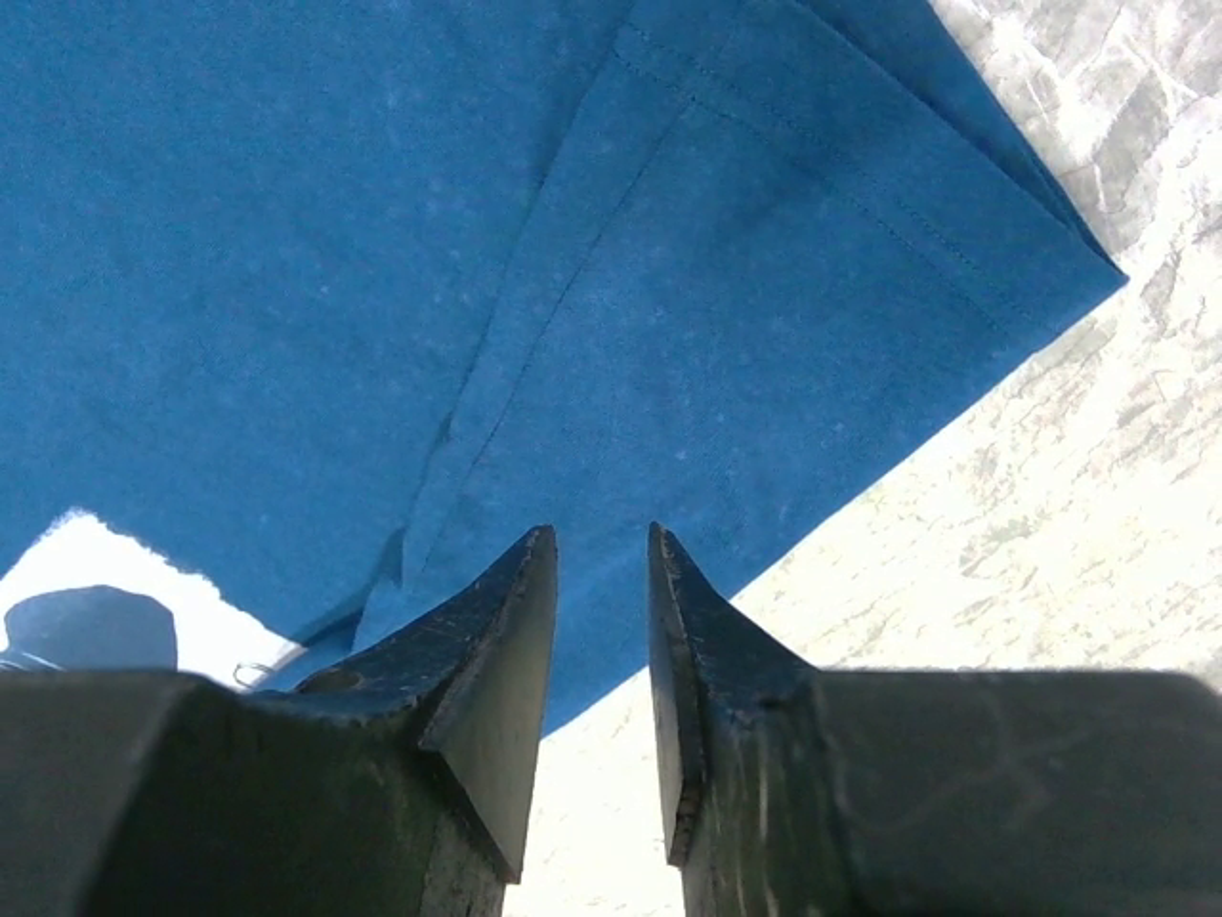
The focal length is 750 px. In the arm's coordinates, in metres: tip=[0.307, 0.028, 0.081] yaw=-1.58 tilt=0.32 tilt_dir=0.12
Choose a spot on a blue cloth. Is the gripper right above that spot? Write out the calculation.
Blue cloth: at (464, 276)
Where the gripper would land: (620, 386)
Gap right in the image: about -0.040 m
Gap up in the image: about 0.031 m
Image right, in the arm's axes = (cos(yaw), sin(yaw)) = (cos(-1.58), sin(-1.58)) = (-0.009, -1.000)
Image up, in the arm's axes = (-sin(yaw), cos(yaw)) = (1.000, -0.009)
Move = gap right * image right + gap up * image up = -0.040 * (-0.009, -1.000) + 0.031 * (1.000, -0.009) = (0.031, 0.040) m
New position = tip + move = (0.307, 0.028) + (0.031, 0.040) = (0.338, 0.068) m
Length of the move = sqrt(0.031^2 + 0.040^2) = 0.051 m
Lined up (within 0.02 m)? 0.051 >= 0.02, so no
